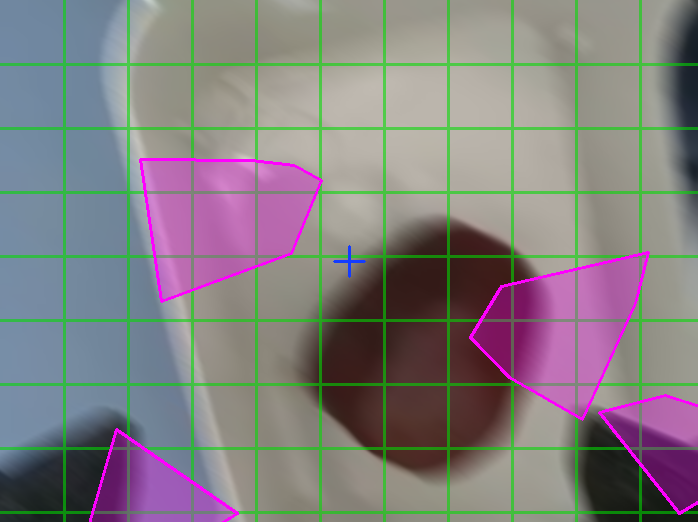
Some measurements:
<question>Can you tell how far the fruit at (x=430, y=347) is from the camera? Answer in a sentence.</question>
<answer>The camera is separated from the fruit at (x=430, y=347) by 19.2 centimetres.</answer>
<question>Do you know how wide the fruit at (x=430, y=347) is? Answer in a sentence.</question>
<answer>The span of the fruit at (x=430, y=347) from edge to edge is 7.2 centimetres.</answer>
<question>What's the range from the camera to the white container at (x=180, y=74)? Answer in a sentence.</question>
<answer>Looking through the camera, the white container at (x=180, y=74) is about 19.7 centimetres away.</answer>
